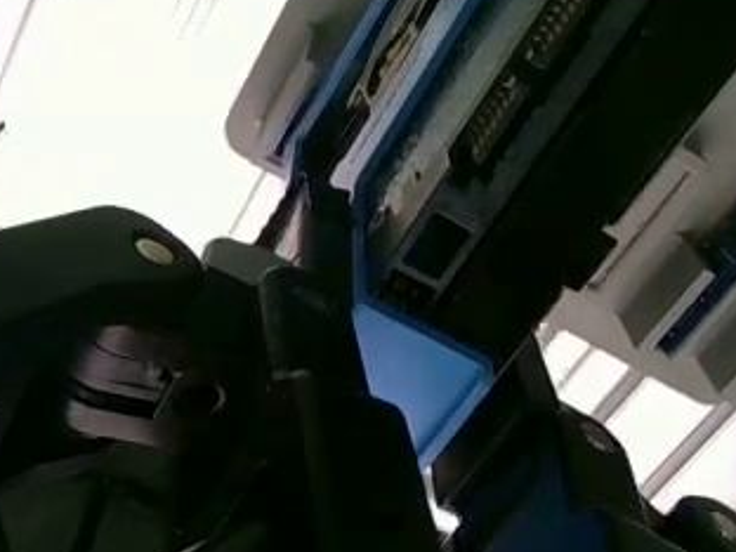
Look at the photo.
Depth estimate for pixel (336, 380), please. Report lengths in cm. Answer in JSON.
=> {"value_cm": 9.7}
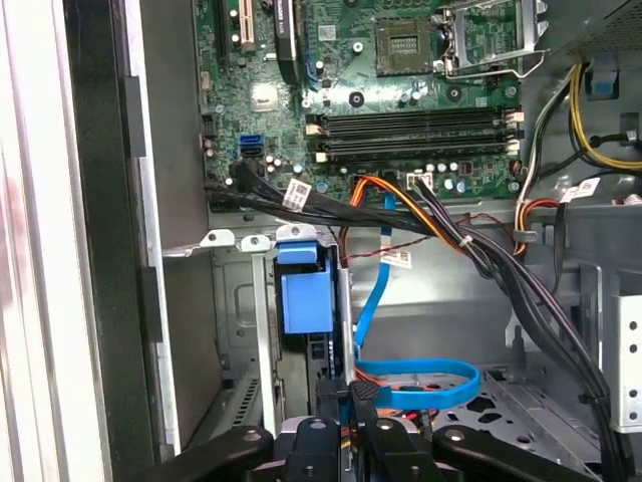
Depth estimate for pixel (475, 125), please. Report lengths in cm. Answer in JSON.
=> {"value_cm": 29.8}
